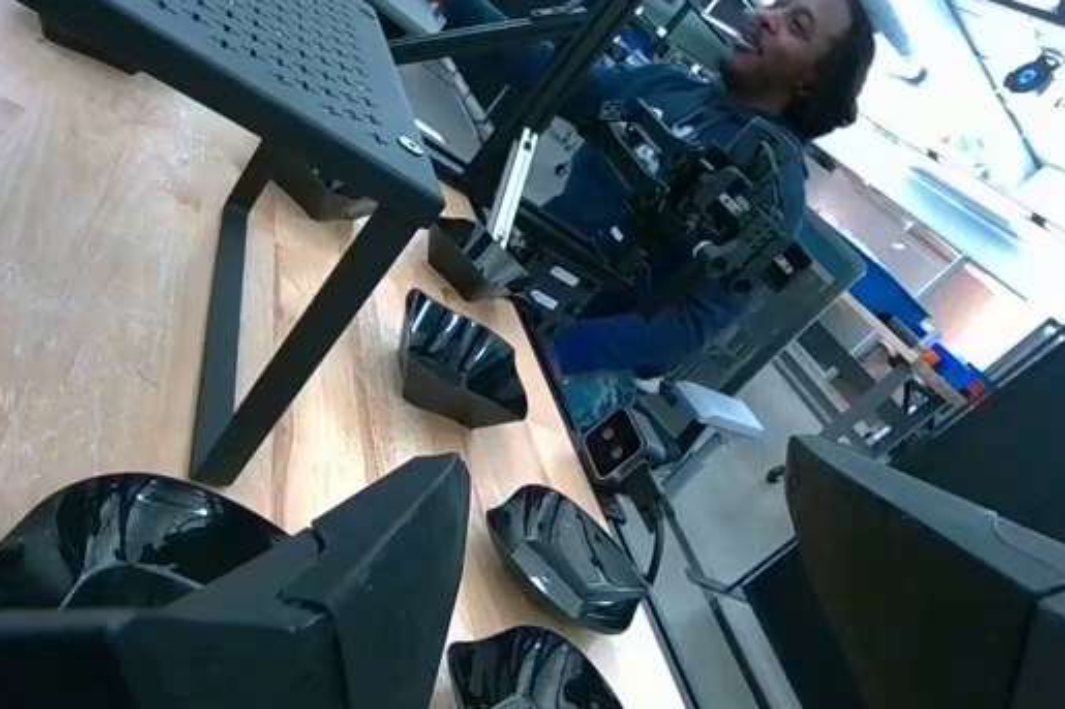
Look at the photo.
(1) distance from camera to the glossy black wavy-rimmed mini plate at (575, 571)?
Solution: Around 13.9 inches.
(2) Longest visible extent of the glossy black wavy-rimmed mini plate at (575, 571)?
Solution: Around 3.6 inches.
